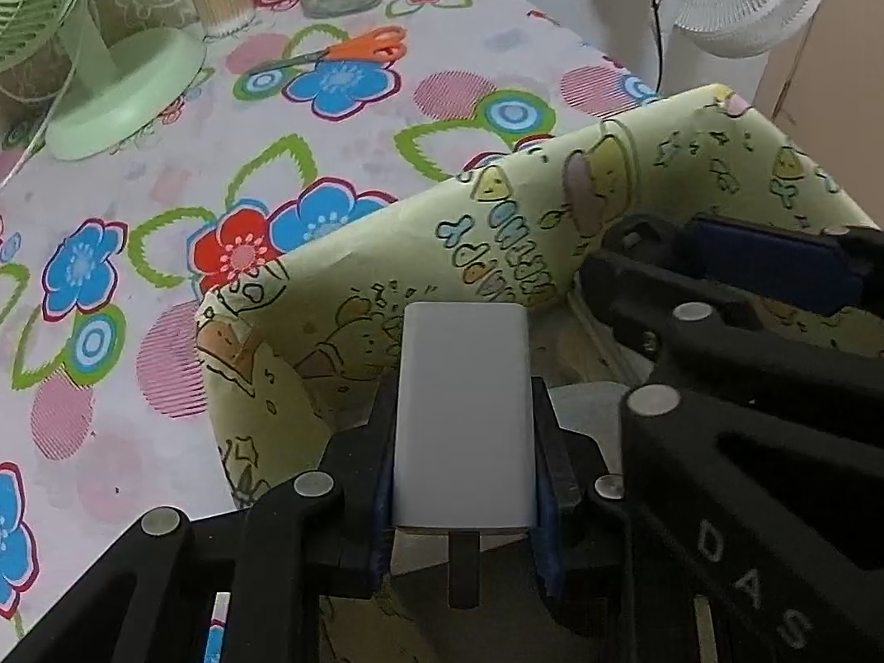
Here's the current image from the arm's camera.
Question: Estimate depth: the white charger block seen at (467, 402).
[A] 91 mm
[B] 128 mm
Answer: A

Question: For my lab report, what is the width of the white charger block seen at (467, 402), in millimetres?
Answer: 25 mm

